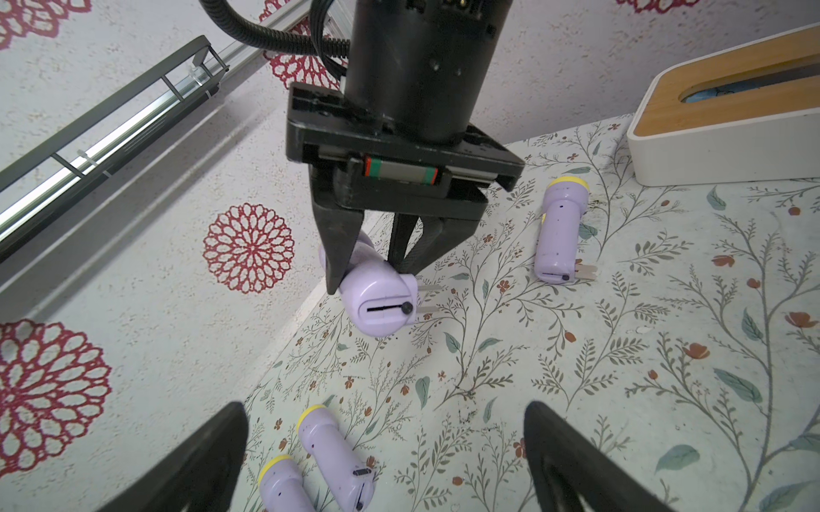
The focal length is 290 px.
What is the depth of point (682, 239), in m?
0.26
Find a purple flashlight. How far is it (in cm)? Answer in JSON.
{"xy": [568, 190], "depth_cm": 33.3}
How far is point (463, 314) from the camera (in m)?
0.36
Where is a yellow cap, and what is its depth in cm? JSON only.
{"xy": [283, 457], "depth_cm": 34.4}
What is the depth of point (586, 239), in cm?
32.0
